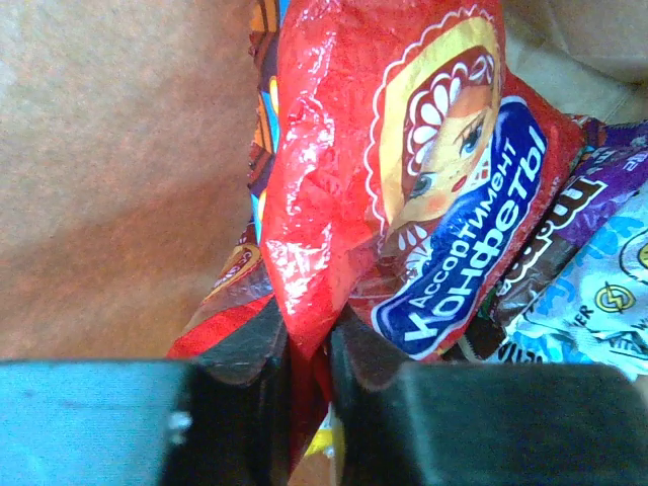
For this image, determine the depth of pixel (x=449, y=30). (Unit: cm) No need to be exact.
10 centimetres
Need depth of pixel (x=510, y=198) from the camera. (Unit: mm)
165 millimetres
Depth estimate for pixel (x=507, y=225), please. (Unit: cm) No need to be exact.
17 centimetres
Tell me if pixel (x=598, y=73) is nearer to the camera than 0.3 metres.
yes
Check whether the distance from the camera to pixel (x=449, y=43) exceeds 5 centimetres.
yes
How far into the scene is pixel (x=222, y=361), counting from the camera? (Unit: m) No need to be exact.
0.08 metres
